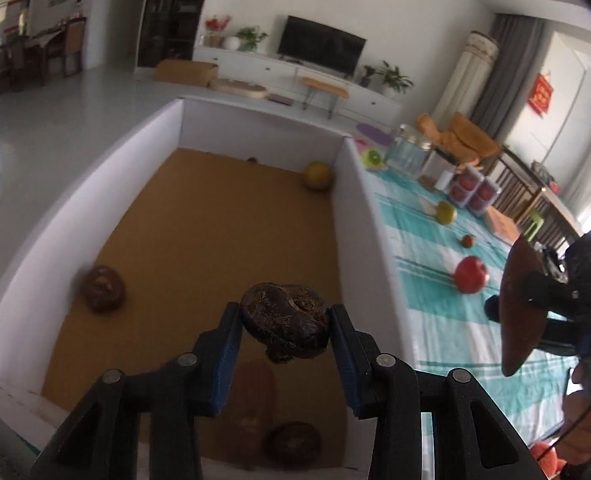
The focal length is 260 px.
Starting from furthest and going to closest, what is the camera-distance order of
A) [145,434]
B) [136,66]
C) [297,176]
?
[136,66]
[297,176]
[145,434]

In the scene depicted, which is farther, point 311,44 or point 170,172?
point 311,44

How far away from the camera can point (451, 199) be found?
647mm

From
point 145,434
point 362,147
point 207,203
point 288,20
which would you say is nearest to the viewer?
point 145,434

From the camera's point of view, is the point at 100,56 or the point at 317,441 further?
the point at 100,56

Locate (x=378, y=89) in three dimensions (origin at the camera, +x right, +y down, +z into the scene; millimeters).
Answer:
(948, -1685, 2468)

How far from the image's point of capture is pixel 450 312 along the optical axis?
13.73 inches

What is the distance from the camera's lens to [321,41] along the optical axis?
2.174 meters

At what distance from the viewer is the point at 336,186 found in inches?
16.17

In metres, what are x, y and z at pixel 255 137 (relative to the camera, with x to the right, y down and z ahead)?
(-0.065, -0.173, 0.411)

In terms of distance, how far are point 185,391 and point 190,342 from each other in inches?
6.59

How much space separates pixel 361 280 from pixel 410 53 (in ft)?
10.060

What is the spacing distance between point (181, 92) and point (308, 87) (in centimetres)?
129.8

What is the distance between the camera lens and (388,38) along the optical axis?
205.8 cm

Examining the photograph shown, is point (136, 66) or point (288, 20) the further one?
point (136, 66)

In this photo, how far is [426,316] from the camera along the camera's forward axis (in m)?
0.329

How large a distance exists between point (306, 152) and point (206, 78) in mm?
2403

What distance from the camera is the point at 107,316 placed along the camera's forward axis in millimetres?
193

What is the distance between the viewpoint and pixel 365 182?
31.4cm

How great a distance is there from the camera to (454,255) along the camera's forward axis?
463 mm

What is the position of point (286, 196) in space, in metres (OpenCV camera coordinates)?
(-0.013, -0.066, 0.398)

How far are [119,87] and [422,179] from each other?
2.948 m

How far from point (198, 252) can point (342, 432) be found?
0.794 ft
